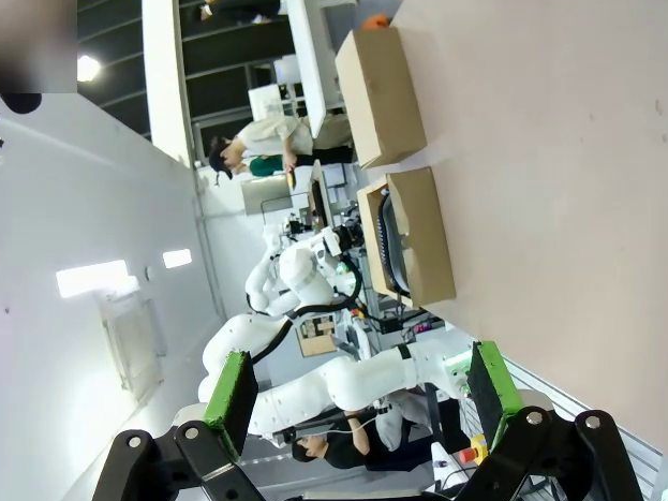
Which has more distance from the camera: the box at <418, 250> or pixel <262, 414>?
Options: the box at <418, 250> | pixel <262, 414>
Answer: pixel <262, 414>
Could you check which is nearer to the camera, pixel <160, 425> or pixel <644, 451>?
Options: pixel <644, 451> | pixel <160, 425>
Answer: pixel <644, 451>
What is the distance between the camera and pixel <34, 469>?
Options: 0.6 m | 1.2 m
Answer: 1.2 m
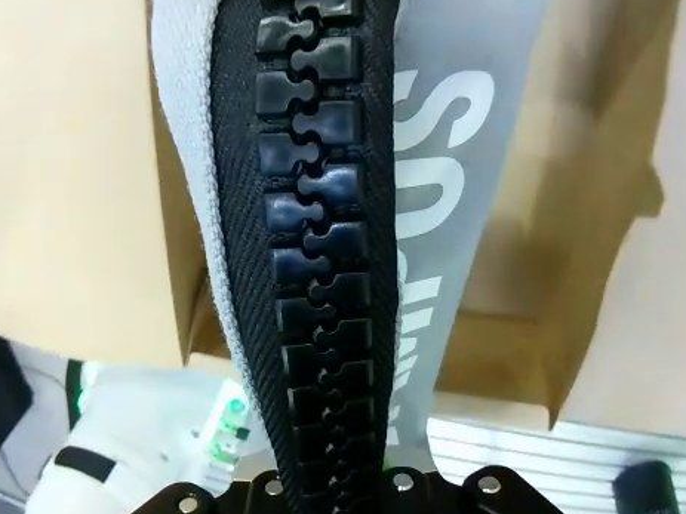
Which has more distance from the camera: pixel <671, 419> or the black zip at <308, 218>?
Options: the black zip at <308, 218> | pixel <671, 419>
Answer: pixel <671, 419>
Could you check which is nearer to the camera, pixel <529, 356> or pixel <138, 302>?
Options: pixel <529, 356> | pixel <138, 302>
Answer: pixel <138, 302>
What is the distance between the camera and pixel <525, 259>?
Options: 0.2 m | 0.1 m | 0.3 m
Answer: 0.3 m
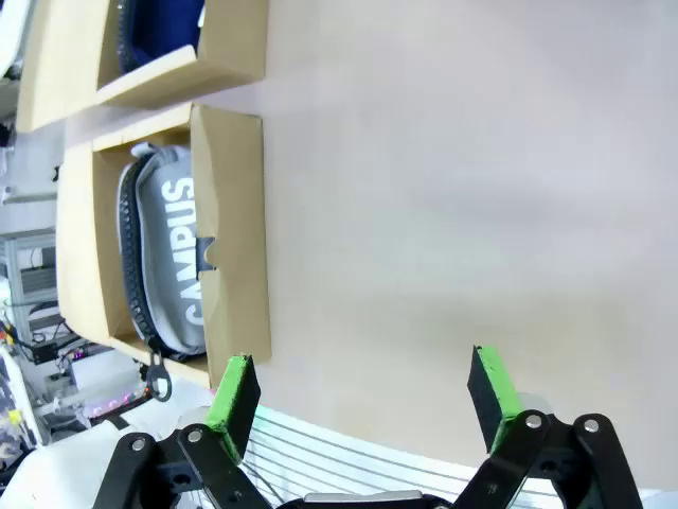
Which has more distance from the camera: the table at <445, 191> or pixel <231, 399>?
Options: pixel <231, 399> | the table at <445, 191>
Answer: the table at <445, 191>
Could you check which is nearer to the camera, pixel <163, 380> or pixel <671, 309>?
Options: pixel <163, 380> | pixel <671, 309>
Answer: pixel <671, 309>
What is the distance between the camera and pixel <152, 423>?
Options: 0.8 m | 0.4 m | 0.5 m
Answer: 0.5 m
